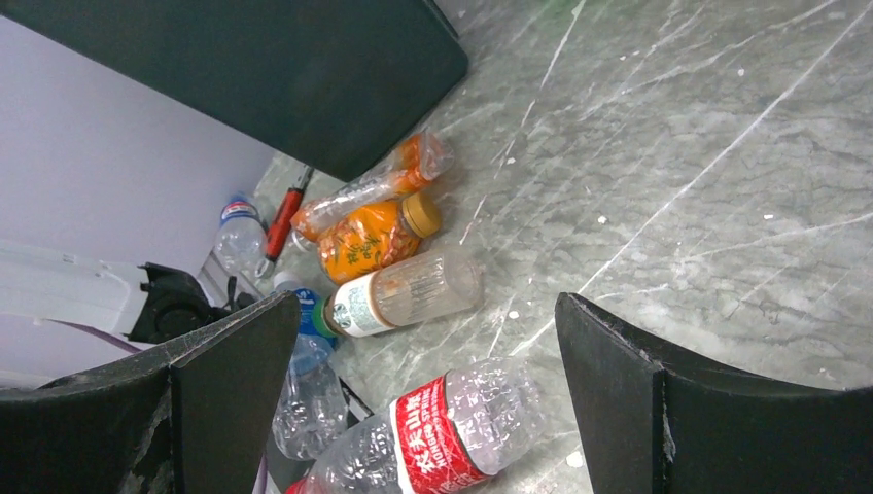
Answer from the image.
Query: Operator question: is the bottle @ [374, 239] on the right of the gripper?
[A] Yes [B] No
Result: B
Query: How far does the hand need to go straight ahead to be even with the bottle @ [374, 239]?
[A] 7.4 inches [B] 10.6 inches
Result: A
